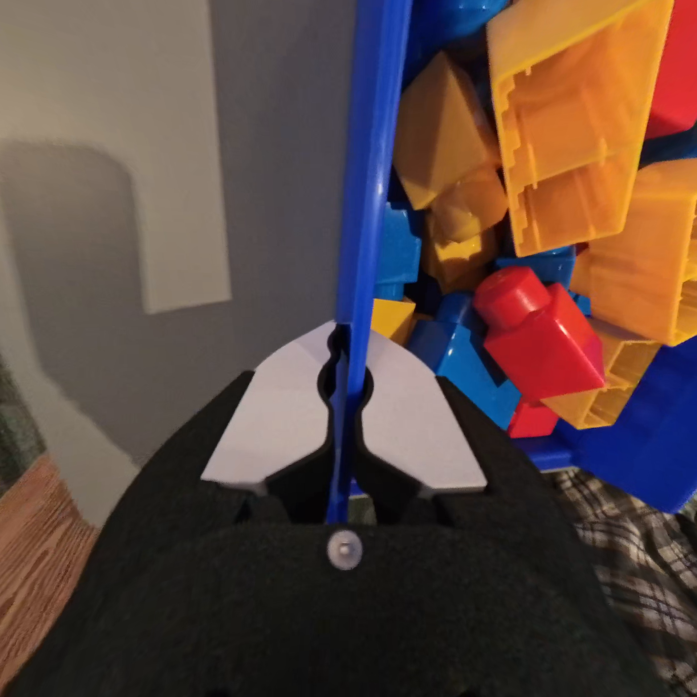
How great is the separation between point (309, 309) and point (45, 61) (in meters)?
0.14

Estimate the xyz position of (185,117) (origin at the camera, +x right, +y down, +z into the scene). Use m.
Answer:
(-0.072, -0.102, 0.129)

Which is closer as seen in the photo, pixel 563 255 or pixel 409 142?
pixel 409 142

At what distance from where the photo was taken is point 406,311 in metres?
0.15

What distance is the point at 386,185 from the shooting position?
69mm

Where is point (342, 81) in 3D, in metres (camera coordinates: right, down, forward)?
(-0.003, -0.124, 0.135)

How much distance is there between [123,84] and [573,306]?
0.21 m

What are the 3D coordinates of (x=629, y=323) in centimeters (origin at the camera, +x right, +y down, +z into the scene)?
(14.3, -1.3, 14.9)

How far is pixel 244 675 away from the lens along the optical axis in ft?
0.12

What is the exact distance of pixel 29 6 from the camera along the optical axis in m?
0.11

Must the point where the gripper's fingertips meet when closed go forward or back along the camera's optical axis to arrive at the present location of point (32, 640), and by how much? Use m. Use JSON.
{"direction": "forward", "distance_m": 0.102}

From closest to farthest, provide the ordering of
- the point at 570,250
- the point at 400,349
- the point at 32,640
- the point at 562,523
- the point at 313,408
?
the point at 562,523 < the point at 313,408 < the point at 400,349 < the point at 570,250 < the point at 32,640

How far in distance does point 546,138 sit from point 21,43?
0.634 feet

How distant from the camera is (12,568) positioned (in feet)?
0.93

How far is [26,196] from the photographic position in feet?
0.43

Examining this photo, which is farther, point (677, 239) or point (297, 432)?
point (677, 239)

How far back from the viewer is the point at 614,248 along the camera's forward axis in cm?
13.2

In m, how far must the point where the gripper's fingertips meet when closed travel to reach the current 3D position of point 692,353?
0.19

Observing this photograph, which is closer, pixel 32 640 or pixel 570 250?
pixel 570 250

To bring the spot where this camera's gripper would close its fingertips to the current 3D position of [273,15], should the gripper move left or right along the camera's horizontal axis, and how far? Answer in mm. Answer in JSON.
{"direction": "left", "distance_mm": 31}

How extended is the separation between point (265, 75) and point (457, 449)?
0.17m

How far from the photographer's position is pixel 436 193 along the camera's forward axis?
0.11m

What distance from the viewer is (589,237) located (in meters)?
0.10

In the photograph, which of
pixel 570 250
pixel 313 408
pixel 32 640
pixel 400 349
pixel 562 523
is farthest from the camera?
pixel 32 640

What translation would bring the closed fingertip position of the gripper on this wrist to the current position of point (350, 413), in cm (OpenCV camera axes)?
(0.1, 3.2, -4.4)

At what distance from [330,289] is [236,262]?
5.5cm

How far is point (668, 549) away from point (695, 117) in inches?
19.80
